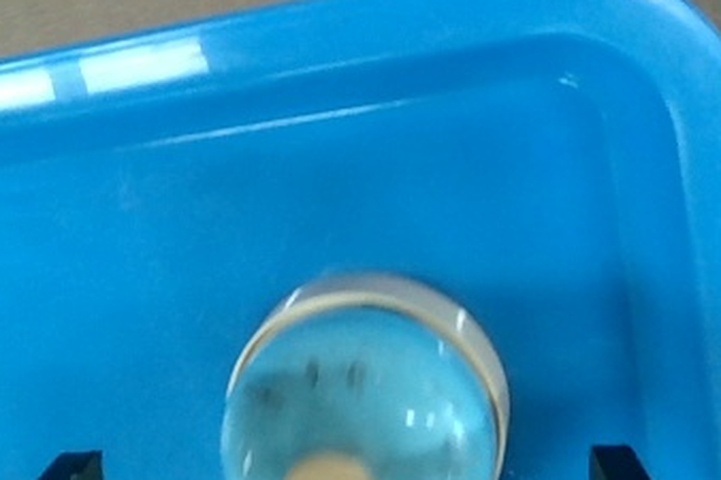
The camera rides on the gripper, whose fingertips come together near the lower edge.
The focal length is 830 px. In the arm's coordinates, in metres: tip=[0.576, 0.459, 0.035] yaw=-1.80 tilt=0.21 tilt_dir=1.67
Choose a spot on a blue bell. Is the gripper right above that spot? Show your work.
Blue bell: at (365, 425)
Going straight down, the gripper lands at: (347, 463)
Error right in the picture ≈ 0.004 m
Error up in the picture ≈ 0.009 m
Picture right, in the arm's axes = (cos(yaw), sin(yaw)) = (cos(-1.80), sin(-1.80)) = (-0.227, -0.974)
Picture up, in the arm's axes = (-sin(yaw), cos(yaw)) = (0.974, -0.227)
Move = error right × picture right + error up × picture up = 0.004 × (-0.227, -0.974) + 0.009 × (0.974, -0.227) = (0.008, -0.006) m
New position = tip + move = (0.576, 0.459) + (0.008, -0.006) = (0.584, 0.453) m
Distance to move = √(0.008² + (-0.006)²) = 0.010 m
Lined up (within 0.02 m)? 0.010 < 0.02, so yes
